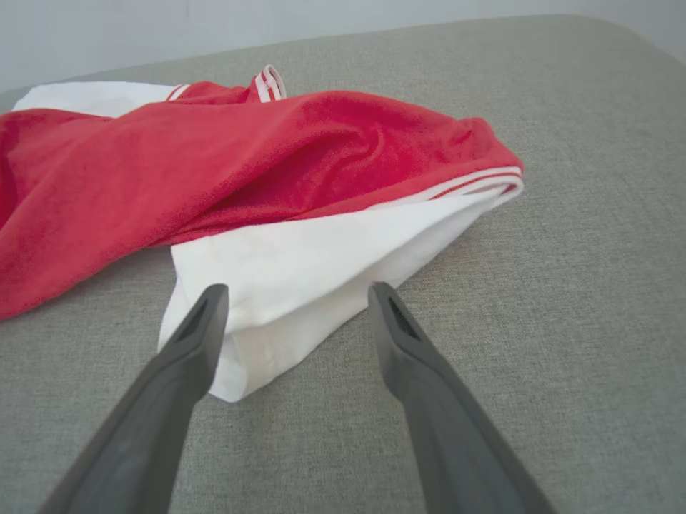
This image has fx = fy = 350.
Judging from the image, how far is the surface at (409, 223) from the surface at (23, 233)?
~18 cm

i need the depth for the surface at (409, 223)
~14 cm

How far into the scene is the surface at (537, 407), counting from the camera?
~14 cm

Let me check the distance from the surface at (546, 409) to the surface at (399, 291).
~8 cm

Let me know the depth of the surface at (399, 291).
~17 cm

